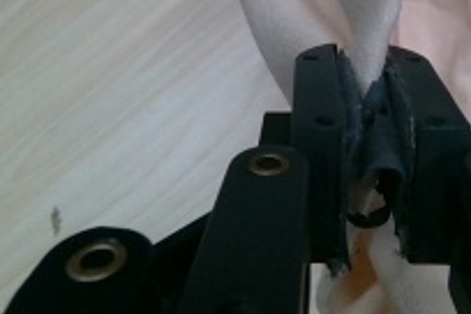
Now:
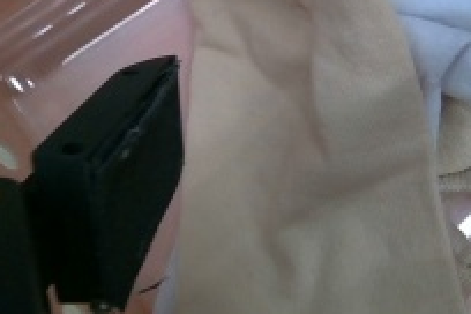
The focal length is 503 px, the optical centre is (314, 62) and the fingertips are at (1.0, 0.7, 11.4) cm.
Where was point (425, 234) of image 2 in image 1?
out of view
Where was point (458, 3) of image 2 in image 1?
out of view
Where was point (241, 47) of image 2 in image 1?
out of view
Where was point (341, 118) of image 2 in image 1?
out of view
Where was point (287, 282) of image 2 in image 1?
[464, 103]
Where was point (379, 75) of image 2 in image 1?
out of view
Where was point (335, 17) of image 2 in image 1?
out of view
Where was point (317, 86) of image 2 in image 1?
out of view
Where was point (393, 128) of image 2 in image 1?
out of view
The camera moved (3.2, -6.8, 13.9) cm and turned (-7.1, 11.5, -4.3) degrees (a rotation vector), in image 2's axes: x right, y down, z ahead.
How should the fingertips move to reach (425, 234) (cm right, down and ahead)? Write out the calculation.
Same point in image 1: out of view, so can't triangulate
Depth: about 13.2 cm
Right of the camera = (x - centre x) * depth / focal length = (425 - 314) * 13.2 / 503 = 2.9 cm
Down from the camera = (y - centre y) * depth / focal length = (234 - 62) * 13.2 / 503 = 4.5 cm
Offset = (right, down, depth) - fingertips = (2.9, 4.5, 13.2) - (1.0, 0.7, 11.4) = (1.9, 3.8, 1.8) cm
If I closed now, would that point be between the fingertips? no
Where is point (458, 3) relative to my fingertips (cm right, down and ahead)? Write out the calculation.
Same point in image 1: out of view, so can't triangulate
Depth: about 13.1 cm
Right of the camera = (x - centre x) * depth / focal length = (458 - 314) * 13.1 / 503 = 3.8 cm
Down from the camera = (y - centre y) * depth / focal length = (3 - 62) * 13.1 / 503 = -1.5 cm
Offset = (right, down, depth) - fingertips = (3.8, -1.5, 13.1) - (1.0, 0.7, 11.4) = (2.8, -2.2, 1.7) cm
If I closed now, would that point be between the fingertips? no
